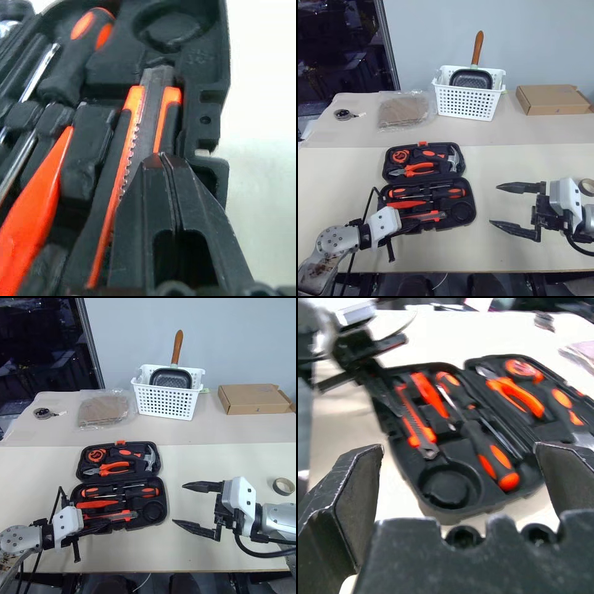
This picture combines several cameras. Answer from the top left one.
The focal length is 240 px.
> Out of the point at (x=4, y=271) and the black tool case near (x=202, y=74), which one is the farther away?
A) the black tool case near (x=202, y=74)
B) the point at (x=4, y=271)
A) the black tool case near (x=202, y=74)
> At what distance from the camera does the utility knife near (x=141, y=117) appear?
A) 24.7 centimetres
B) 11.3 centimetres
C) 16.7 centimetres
B) 11.3 centimetres
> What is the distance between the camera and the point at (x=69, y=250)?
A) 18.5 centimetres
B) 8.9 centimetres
B) 8.9 centimetres
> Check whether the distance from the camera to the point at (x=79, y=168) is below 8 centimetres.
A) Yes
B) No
B) No
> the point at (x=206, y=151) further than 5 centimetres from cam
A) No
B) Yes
B) Yes
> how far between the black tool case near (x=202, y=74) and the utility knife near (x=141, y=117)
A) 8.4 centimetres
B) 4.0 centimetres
B) 4.0 centimetres
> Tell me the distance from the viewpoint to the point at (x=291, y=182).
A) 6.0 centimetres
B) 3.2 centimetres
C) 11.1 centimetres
C) 11.1 centimetres
